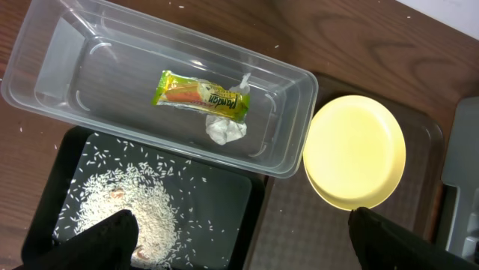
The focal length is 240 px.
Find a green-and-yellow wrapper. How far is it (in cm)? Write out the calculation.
Position in the image: (183, 92)
Endpoints: (158, 86), (248, 106)
Size in pixels = √((248 − 158)² + (106 − 86)²) = 92 px
Real size ≈ 13.2 cm
Distance from the camera = focal length × real size / size in pixels = 240 × 13.2 / 92 = 34.4 cm
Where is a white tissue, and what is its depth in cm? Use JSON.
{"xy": [225, 130], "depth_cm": 34.4}
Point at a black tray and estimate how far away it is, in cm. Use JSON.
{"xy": [225, 199], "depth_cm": 37.2}
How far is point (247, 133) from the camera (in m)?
0.381
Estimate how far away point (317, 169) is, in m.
0.397
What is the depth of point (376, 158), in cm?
41.7
